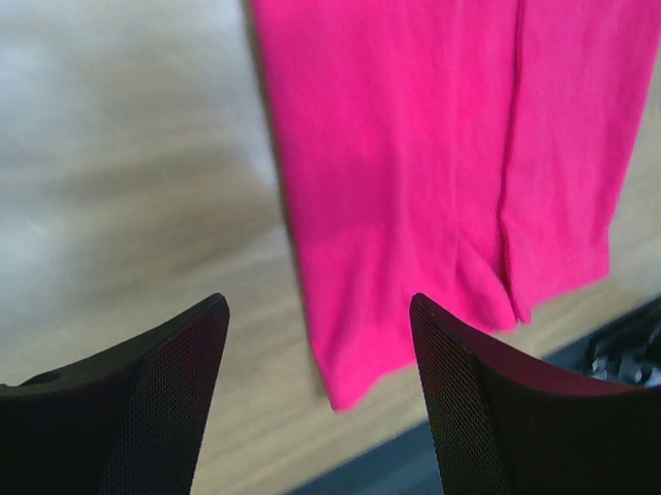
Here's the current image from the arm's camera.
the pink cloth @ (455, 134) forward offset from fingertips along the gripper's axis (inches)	4.3
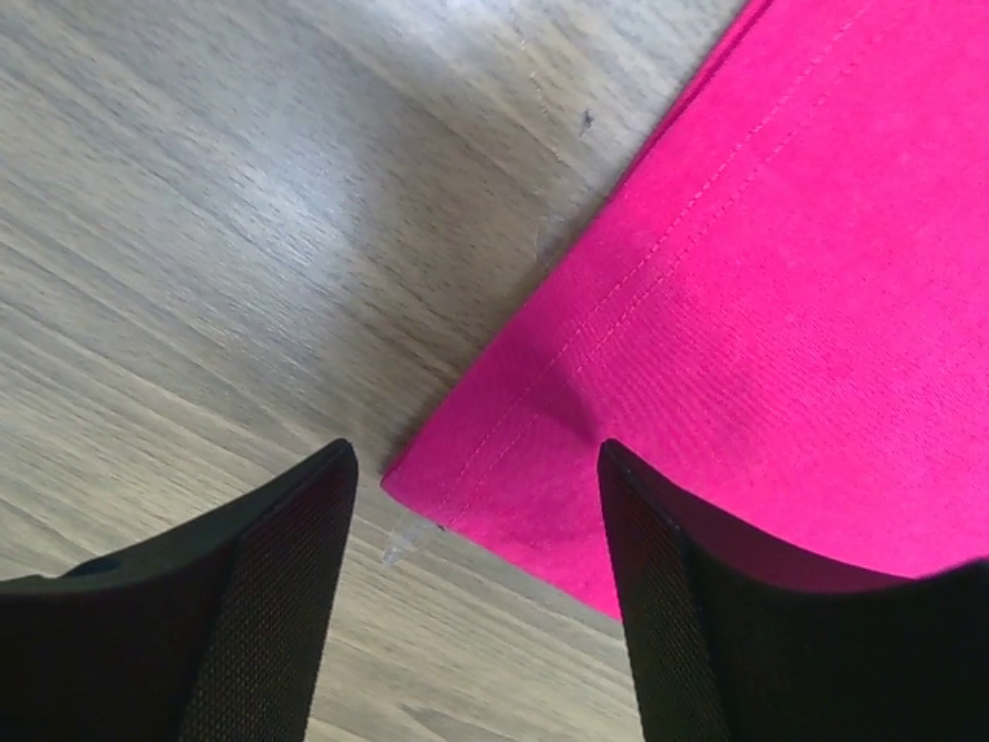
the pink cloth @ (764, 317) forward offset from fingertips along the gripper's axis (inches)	0.8
